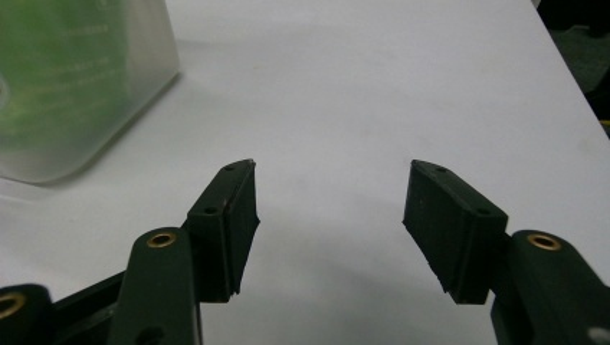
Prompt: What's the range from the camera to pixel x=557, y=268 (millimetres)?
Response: 57 millimeters

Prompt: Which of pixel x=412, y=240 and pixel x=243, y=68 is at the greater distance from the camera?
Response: Pixel x=243, y=68

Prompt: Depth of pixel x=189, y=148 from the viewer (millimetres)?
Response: 179 millimeters

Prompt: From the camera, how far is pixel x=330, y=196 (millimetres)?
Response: 151 millimeters

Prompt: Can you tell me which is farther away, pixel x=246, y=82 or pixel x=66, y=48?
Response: Pixel x=246, y=82

